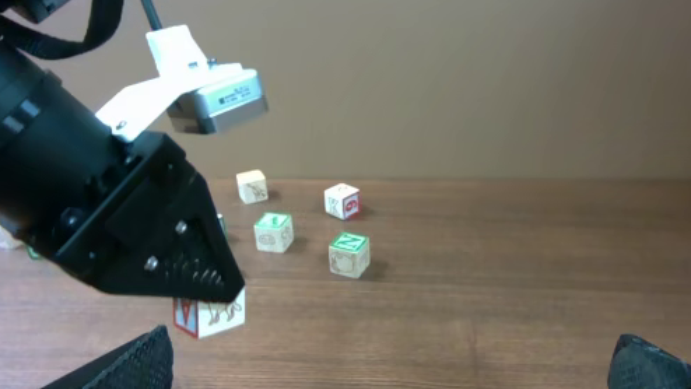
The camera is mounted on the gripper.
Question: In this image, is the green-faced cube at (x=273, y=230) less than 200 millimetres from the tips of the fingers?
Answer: Nope

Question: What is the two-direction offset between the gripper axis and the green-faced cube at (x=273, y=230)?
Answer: Left 121 millimetres; down 156 millimetres

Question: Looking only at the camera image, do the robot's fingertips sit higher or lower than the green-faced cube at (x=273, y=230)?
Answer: Lower

